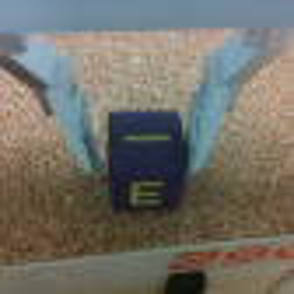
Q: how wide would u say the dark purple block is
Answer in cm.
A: ~3.5 cm
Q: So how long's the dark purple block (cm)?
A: ~4.9 cm
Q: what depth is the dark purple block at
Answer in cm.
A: ~17.4 cm
